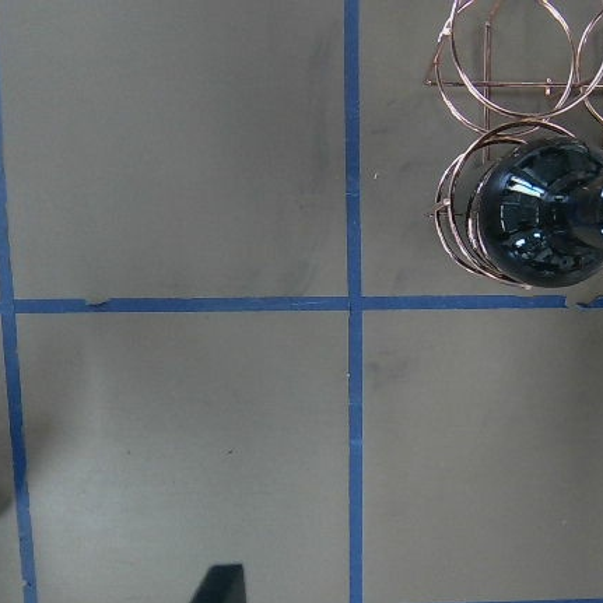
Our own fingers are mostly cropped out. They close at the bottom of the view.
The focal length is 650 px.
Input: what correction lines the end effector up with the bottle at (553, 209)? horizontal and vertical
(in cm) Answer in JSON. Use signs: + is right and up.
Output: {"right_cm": 5.7, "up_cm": 10.2}
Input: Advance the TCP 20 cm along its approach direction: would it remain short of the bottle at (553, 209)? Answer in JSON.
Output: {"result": false}
